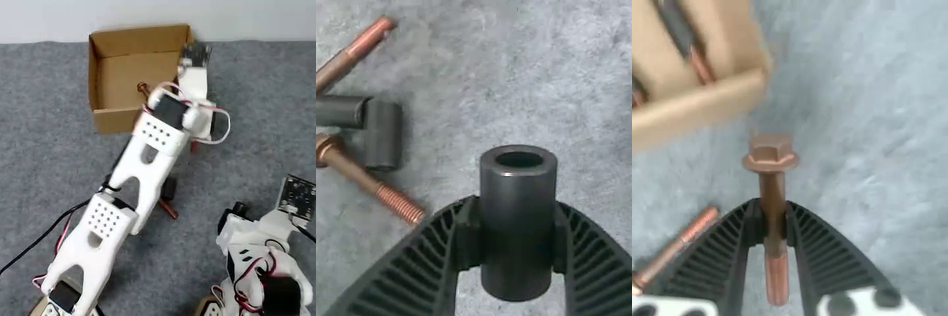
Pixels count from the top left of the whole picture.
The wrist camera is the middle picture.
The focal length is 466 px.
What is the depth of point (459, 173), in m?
0.233
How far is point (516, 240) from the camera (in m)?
0.115
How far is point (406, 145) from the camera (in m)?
0.244
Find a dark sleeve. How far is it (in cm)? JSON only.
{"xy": [517, 194], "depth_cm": 11.1}
